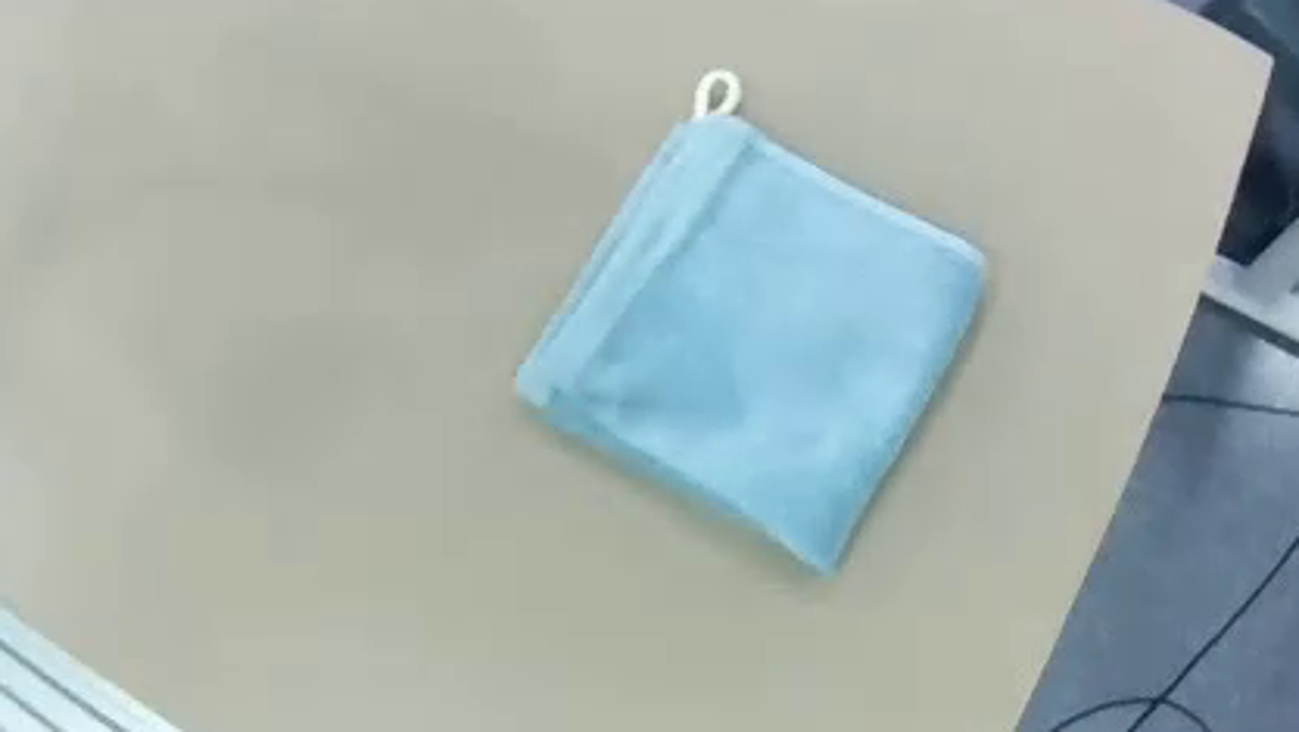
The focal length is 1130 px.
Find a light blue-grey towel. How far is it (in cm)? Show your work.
Pixel: (752, 337)
Opposite edges: (598, 245), (915, 419)
Span in pixels = √((915 - 598)² + (419 - 245)²) = 362 px
True span ≈ 18.1 cm
Depth = focal length · true span / span in pixels = 1130 · 18.1 / 362 = 56.5 cm
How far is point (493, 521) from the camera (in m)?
0.560
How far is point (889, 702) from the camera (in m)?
0.523
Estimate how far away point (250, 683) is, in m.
0.566
